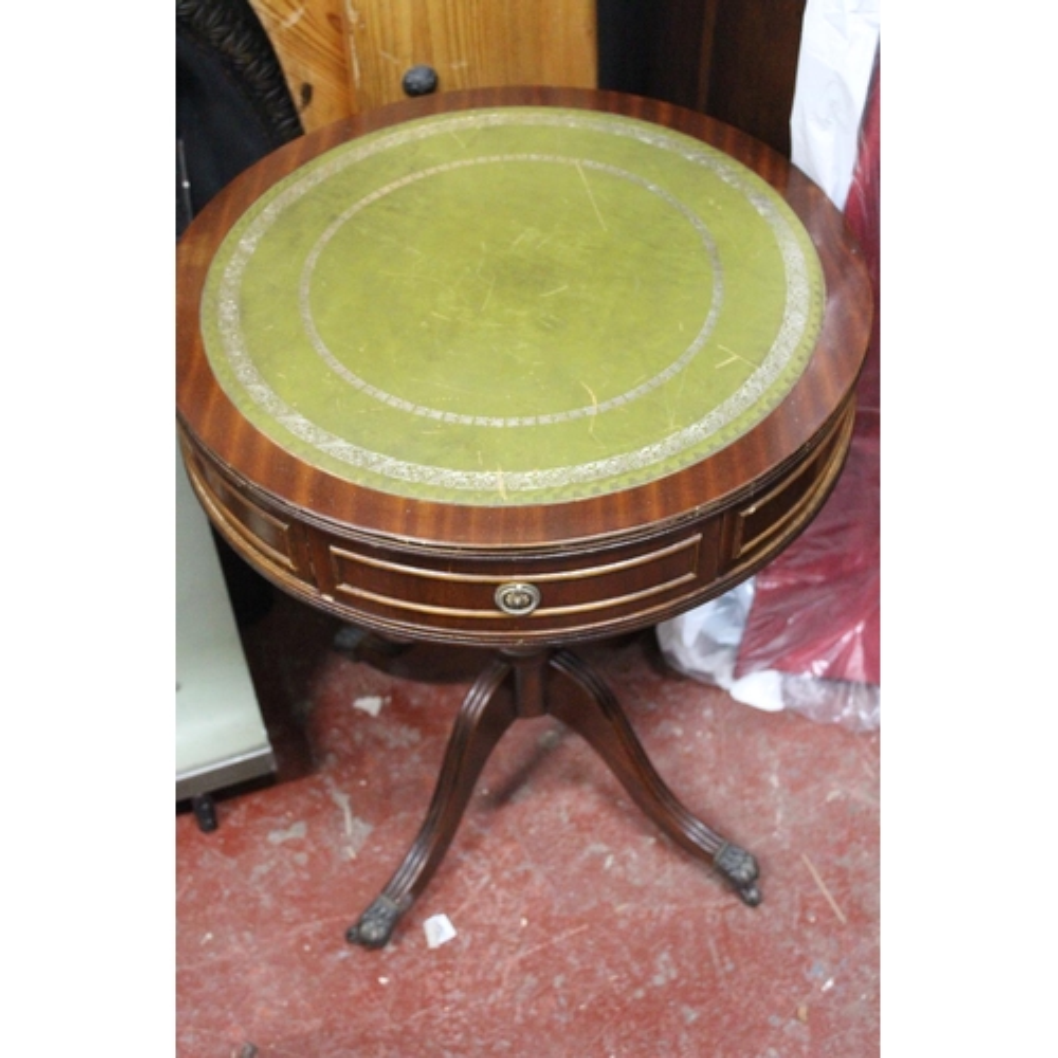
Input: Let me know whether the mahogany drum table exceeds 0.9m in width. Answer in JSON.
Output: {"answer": false}
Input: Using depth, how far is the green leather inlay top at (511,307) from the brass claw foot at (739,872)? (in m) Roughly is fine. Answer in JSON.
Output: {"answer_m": 0.6}
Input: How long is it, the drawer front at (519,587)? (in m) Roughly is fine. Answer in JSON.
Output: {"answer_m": 0.3}
